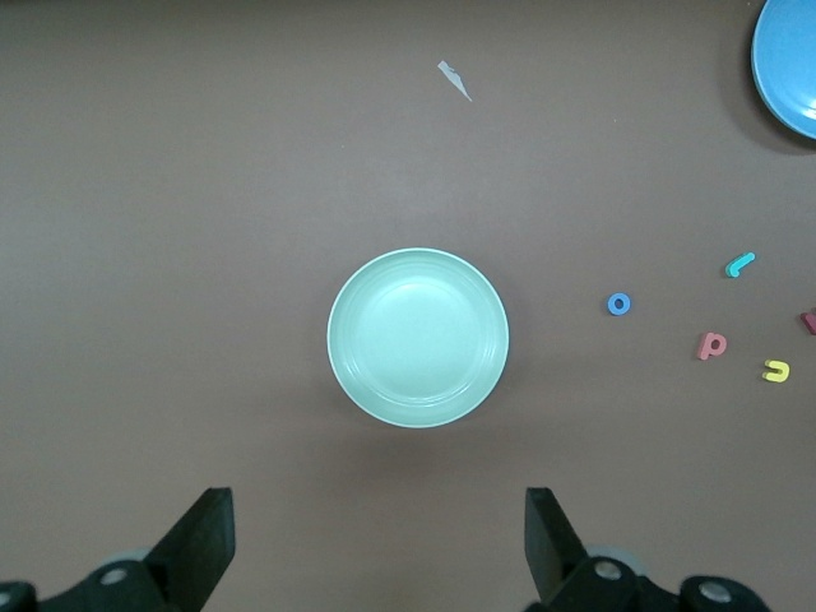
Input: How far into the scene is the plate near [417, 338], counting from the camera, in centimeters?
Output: 55.9 centimeters
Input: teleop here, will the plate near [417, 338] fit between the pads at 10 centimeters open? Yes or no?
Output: no
